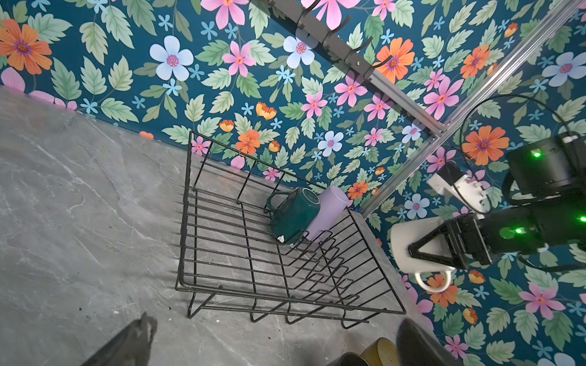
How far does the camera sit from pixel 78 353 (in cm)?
26.2

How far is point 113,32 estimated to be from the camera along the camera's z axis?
0.48m

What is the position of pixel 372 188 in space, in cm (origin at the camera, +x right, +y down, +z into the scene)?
(31.1, 2.5, 103.6)

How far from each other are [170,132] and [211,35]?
24.8cm

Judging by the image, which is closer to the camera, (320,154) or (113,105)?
(113,105)

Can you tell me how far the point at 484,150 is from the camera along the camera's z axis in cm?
83.3

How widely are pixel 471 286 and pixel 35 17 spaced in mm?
1188

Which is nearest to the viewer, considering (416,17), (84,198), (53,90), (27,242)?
(27,242)

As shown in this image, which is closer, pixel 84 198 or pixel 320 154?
pixel 84 198

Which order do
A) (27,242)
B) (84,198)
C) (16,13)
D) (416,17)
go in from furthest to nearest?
(416,17), (16,13), (84,198), (27,242)

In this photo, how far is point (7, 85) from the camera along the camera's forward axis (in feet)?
1.54

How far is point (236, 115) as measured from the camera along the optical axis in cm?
67.3

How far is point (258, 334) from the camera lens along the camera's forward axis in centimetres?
41.2

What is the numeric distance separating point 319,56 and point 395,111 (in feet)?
1.07

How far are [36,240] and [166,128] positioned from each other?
378 mm

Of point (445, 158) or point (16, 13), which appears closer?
point (16, 13)

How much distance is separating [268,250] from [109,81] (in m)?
0.50

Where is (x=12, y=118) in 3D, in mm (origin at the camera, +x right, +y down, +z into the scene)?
(-502, -108, 411)

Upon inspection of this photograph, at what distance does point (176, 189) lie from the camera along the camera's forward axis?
0.53 meters

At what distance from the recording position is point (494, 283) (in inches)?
28.59

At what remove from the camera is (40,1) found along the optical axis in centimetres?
42.4

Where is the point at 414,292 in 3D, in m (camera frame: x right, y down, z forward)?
(0.407, 0.349, 0.874)

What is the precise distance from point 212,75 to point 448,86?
0.71 metres
